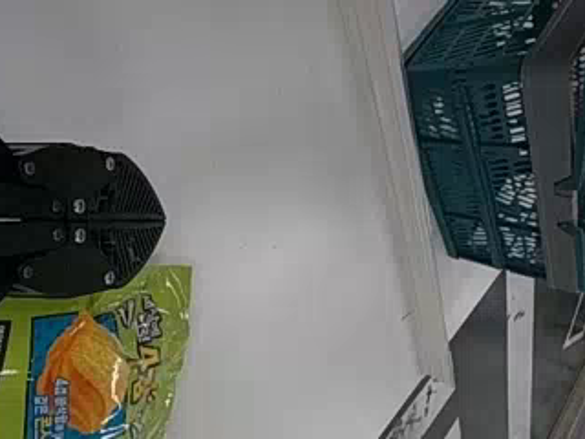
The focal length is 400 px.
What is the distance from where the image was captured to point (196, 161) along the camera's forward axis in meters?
0.275

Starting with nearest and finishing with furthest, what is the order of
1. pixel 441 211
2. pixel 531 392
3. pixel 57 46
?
pixel 57 46, pixel 441 211, pixel 531 392

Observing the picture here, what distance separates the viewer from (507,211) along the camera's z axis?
0.431 metres

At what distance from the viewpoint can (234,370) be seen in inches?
13.24

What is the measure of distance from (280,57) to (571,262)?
36.5 cm

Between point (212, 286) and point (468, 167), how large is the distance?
291mm

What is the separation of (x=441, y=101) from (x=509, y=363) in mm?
3845

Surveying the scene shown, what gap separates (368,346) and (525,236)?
21.5 cm

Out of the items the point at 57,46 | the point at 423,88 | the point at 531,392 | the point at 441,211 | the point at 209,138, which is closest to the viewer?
the point at 57,46

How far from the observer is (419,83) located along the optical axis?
15.15 inches

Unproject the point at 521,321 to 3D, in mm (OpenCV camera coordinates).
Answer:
(2020, 895, 3533)

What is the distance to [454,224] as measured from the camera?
0.502m

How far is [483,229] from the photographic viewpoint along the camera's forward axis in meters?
0.474

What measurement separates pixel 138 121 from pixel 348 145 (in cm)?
19.7

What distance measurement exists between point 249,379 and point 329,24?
0.311 meters

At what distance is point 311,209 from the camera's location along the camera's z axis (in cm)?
36.0

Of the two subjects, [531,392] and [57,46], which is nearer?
[57,46]

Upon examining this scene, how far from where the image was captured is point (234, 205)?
30.3cm

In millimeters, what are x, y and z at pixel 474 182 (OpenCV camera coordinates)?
(193, -40, 426)

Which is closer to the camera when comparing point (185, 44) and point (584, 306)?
point (185, 44)

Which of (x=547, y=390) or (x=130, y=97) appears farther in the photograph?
(x=547, y=390)

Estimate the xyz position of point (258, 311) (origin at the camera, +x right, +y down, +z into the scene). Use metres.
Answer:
(-0.029, 0.080, 0.342)

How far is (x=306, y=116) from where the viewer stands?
332 millimetres
